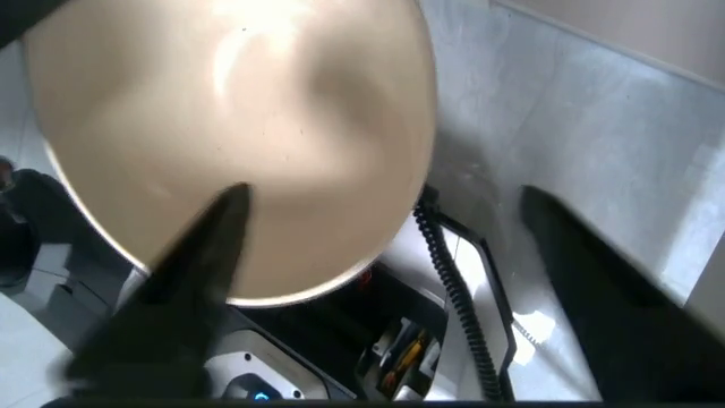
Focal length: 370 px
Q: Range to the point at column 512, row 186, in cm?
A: 65.6
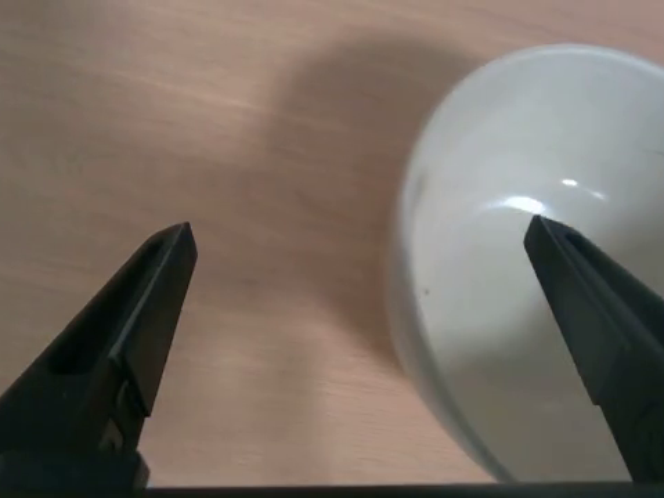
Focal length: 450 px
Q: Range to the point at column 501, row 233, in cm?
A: 16.7
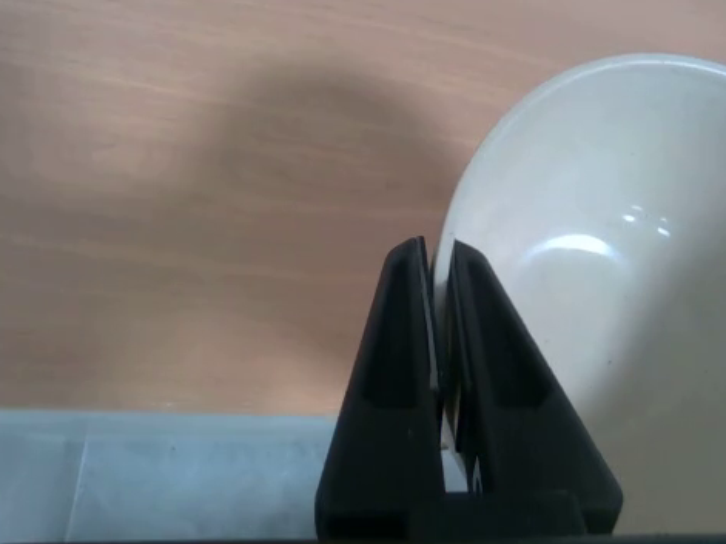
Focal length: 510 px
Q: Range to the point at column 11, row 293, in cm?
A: 17.7
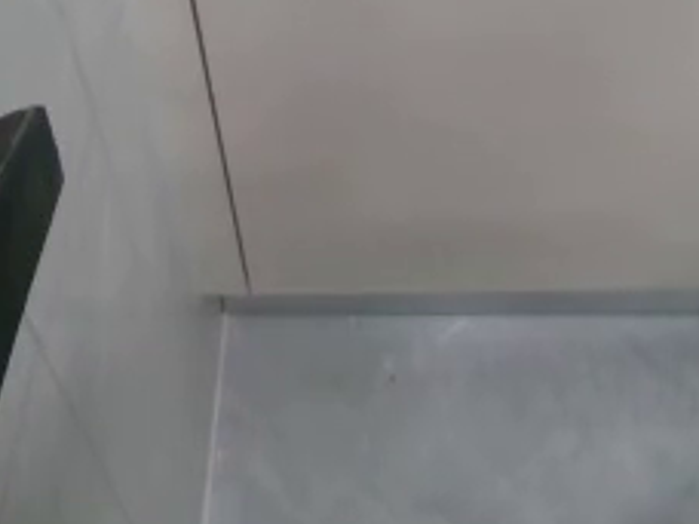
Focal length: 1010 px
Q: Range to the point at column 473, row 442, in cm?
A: 77.3
